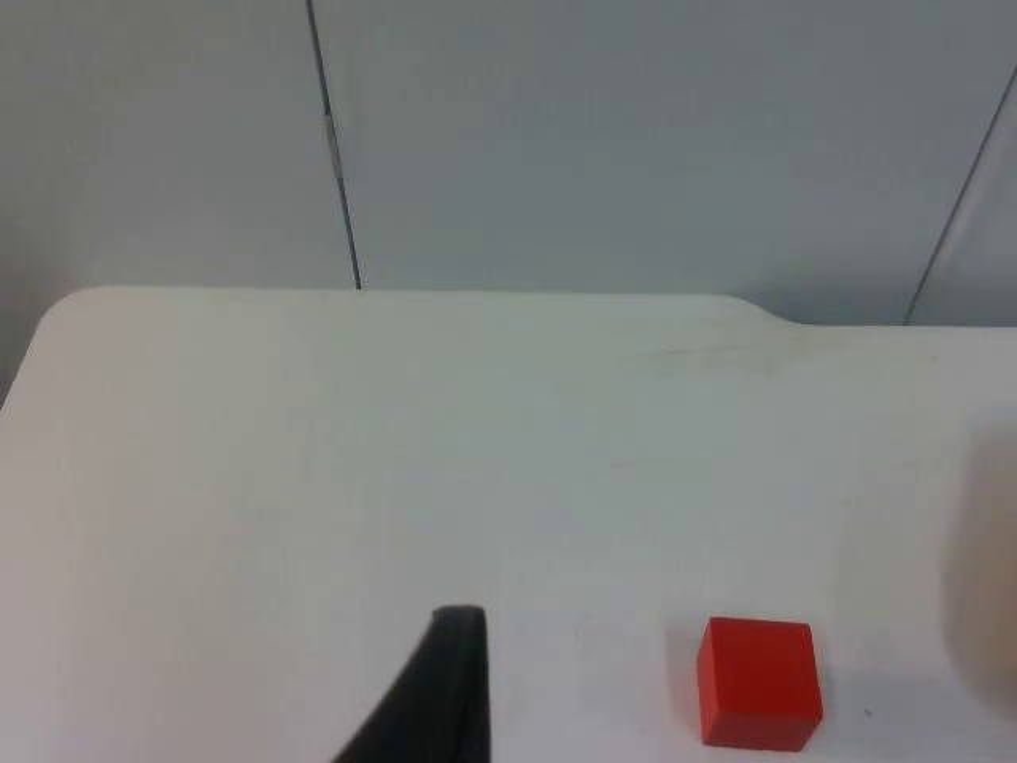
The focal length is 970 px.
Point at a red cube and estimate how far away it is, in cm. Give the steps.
Position in the image: (761, 682)
Edges: (698, 684), (819, 684)
Apparent size = 819 - 698 = 121 px
Real size ≈ 5.9 cm
Distance = focal length * real size / apparent size = 970 * 5.9 / 121 = 47.3 cm
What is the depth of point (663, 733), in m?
0.499
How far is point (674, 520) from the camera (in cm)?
58.4
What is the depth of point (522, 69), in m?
0.565
